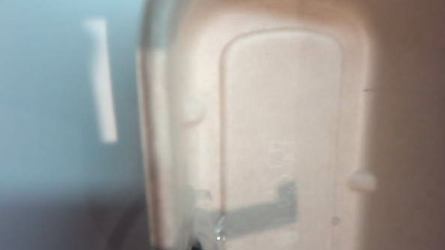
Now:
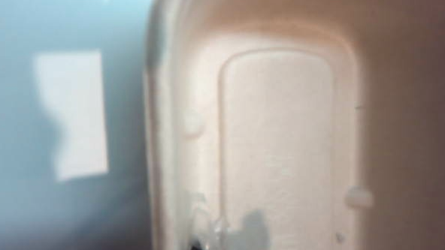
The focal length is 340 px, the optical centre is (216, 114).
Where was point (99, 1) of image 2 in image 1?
out of view
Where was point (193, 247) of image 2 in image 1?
on the gripper
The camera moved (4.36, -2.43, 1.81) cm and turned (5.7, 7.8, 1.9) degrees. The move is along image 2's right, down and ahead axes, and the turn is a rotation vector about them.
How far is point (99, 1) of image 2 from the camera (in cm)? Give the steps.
Match in image 1: out of view, so can't triangulate
Depth by eye ≈ 11.3 cm
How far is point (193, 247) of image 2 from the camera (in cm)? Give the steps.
Match in image 1: it moves with the camera, so can't triangulate
Depth by eye ≈ 9.0 cm
